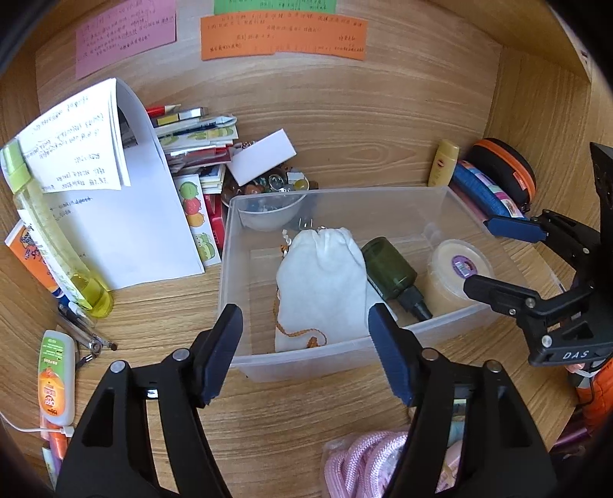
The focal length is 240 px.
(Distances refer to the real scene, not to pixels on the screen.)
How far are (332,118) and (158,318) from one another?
1.083ft

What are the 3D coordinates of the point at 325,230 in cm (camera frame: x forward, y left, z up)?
(20.3, -1.6, 1.5)

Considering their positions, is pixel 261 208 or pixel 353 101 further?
pixel 353 101

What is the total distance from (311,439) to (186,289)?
193 millimetres

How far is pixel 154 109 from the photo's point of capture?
18.9 centimetres

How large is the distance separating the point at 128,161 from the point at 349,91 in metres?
0.281

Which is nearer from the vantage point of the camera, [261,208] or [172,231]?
[172,231]

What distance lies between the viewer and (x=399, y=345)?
81 millimetres

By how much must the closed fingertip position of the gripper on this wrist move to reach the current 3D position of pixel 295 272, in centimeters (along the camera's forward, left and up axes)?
(5.4, 0.9, 1.5)

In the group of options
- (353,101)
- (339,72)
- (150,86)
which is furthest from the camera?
(353,101)

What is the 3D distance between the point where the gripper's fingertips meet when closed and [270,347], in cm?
8.6

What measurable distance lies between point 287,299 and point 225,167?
15.9 centimetres

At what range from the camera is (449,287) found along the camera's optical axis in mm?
162

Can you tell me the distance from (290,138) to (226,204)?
0.431ft

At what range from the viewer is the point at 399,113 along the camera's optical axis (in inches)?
12.18

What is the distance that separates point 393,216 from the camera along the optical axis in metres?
0.273

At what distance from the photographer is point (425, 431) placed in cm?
4.1

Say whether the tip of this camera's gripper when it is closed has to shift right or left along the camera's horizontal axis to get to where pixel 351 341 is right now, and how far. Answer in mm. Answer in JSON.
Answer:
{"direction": "right", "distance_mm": 25}

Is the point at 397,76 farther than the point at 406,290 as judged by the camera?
Yes

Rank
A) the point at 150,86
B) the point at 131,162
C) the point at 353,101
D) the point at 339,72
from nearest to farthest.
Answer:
the point at 131,162 < the point at 150,86 < the point at 339,72 < the point at 353,101

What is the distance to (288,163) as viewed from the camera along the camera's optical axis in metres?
0.322

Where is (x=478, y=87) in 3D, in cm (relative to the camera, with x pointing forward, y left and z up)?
(28.1, -33.3, 31.1)

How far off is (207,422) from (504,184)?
0.517 meters

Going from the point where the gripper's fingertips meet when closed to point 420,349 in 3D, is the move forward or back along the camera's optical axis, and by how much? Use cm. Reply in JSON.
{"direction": "back", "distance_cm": 5.3}

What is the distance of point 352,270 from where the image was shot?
19.0cm

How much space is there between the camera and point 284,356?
0.117m

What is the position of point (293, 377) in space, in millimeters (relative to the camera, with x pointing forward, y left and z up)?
(168, 11, -103)
